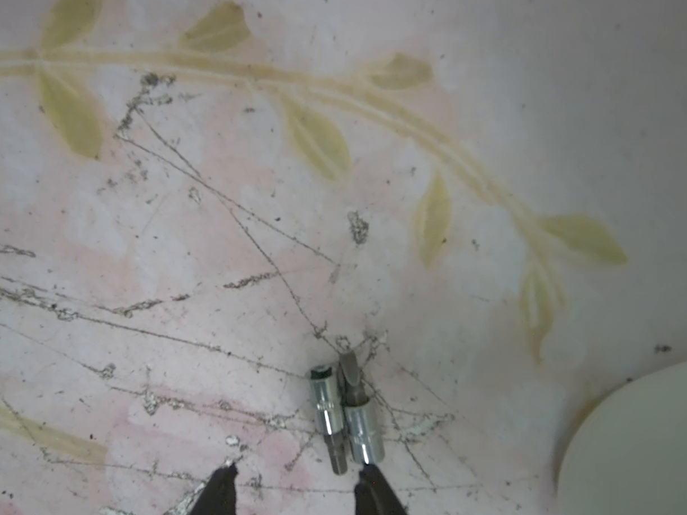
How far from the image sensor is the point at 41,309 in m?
0.12

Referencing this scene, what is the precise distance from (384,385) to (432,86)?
0.09 metres

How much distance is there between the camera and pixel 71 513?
4.85 inches

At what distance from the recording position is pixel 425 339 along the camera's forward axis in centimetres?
12.9

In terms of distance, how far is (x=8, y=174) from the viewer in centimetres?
11.1

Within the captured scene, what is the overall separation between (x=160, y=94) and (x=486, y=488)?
16.3 centimetres

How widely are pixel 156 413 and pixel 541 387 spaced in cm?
13.0

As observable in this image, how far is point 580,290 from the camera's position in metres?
0.13

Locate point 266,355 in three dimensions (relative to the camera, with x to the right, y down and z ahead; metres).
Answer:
(-0.027, 0.031, 0.124)

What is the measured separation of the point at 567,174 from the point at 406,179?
0.160 feet

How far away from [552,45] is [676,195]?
0.189 feet

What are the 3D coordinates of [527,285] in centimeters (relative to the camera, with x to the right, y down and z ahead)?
(5.7, 0.9, 13.0)

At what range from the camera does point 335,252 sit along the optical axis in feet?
0.41

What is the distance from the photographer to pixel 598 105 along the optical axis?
0.416 ft

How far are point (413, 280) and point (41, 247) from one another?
12.3cm

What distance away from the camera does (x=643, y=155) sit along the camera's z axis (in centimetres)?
12.9

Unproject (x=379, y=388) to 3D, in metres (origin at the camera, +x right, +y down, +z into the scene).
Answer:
(0.011, 0.041, 0.129)

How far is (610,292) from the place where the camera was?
0.13m
